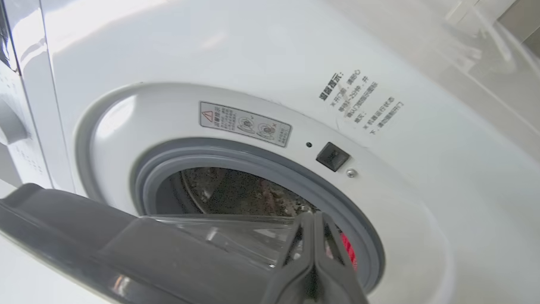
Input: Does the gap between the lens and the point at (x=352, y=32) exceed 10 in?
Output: No.
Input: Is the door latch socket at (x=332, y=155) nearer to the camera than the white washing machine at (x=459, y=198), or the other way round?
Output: The white washing machine.
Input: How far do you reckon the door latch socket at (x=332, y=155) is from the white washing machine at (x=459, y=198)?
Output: 4.1 in.
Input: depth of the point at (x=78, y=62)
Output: 10.4 in.
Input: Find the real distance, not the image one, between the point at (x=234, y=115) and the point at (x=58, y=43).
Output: 5.8 in.
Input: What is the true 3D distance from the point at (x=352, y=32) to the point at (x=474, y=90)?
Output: 3.3 in.
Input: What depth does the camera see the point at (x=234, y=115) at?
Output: 10.2 in.
